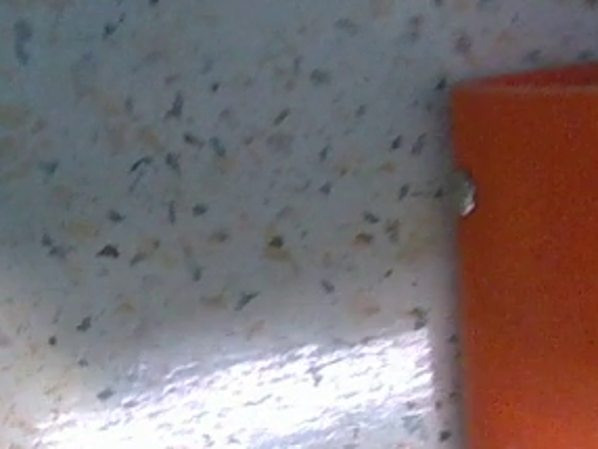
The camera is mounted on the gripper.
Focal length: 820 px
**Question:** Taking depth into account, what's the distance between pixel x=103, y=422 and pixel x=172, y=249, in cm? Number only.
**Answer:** 2.8

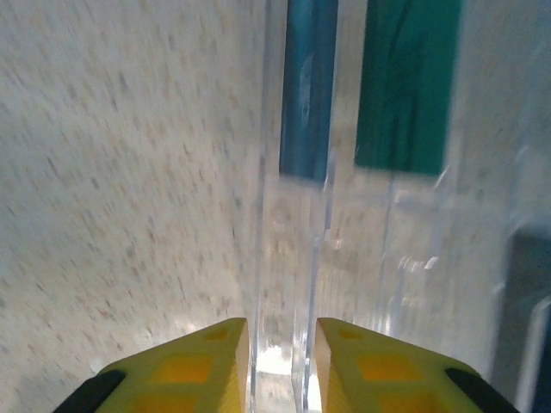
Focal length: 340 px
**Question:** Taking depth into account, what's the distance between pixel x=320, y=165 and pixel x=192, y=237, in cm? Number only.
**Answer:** 7.1

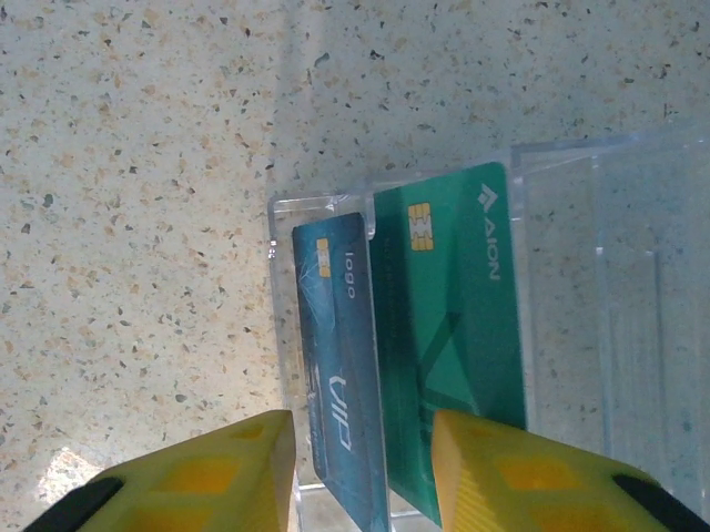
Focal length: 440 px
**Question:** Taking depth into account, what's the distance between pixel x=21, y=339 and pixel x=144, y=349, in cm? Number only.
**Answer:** 4.1

